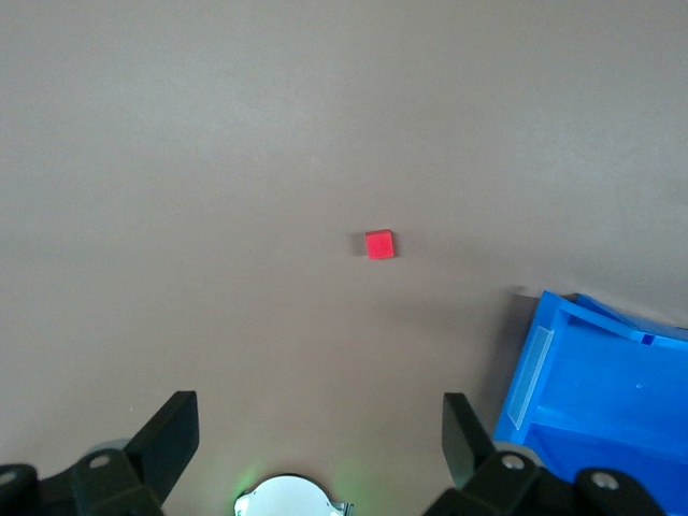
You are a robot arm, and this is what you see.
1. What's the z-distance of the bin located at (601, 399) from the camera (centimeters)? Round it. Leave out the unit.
64
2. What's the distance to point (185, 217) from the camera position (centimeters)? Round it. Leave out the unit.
62
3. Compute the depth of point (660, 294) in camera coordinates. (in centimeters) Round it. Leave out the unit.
61
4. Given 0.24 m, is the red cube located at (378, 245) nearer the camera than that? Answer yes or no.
no
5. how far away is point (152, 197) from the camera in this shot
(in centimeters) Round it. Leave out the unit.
61
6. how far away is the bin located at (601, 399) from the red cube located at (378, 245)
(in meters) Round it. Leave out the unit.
0.42
